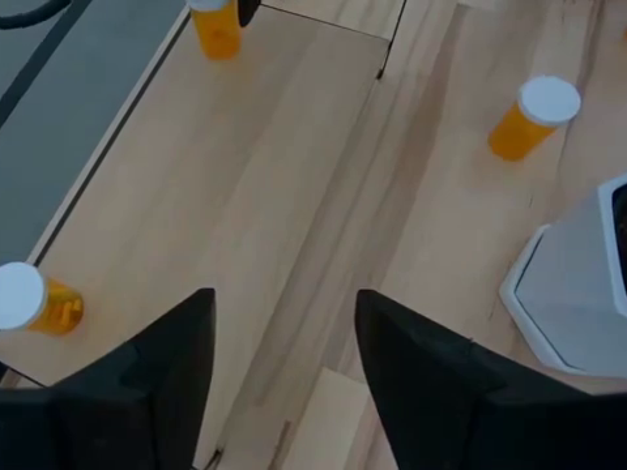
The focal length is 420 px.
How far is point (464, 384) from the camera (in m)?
0.06
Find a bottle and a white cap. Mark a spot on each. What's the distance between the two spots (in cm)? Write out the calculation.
Bottle: at (216, 25), depth ≈ 36.9 cm
White cap: at (12, 293), depth ≈ 27.5 cm
Offset across the image ≈ 25.6 cm
Depth offset = 36.9 - 27.5 = 9.4 cm
Straight-line distance = √(offset across the image² + depth offset²) = √(25.6² + 9.4²) = 27.3 cm
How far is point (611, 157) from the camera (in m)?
0.39
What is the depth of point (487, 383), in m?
0.06
